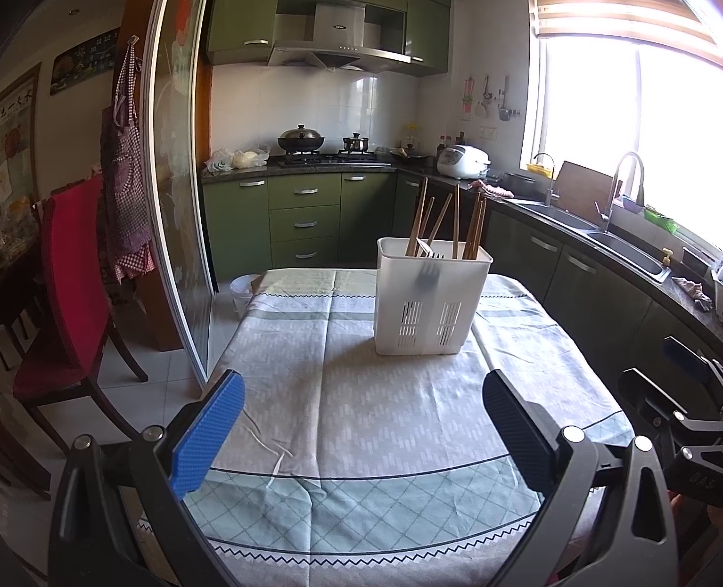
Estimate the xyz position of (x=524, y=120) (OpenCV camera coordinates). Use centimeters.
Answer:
(101.4, -107.8, 136.2)

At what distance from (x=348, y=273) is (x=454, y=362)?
1.029 feet

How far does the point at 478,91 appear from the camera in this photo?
1.593 meters

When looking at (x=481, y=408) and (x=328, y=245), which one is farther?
(x=328, y=245)

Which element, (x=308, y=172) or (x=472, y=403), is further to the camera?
(x=308, y=172)

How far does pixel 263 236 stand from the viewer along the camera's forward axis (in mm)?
1766

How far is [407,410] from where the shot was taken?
1.084 feet

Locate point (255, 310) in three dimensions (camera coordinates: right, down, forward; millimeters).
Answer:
(-185, 29, 485)

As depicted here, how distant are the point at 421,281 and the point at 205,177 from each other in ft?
5.244

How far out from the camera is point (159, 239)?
0.715 meters

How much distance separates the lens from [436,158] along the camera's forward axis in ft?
6.264

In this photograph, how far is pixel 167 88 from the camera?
2.230ft

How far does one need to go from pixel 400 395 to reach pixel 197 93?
1972 mm

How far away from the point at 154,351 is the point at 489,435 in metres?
1.639

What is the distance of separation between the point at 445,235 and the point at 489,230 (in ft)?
1.091

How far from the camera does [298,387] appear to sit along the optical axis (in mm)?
353

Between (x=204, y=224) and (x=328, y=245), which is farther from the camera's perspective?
(x=328, y=245)

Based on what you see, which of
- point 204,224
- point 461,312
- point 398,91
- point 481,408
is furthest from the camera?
point 398,91

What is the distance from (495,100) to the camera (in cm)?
150.1

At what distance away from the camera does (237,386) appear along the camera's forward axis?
101mm

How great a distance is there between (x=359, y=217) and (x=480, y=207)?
164.2 cm

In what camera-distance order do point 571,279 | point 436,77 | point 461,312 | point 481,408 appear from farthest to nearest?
point 436,77 → point 571,279 → point 461,312 → point 481,408

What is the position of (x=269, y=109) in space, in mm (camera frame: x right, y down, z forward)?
(-689, -1380, 1782)
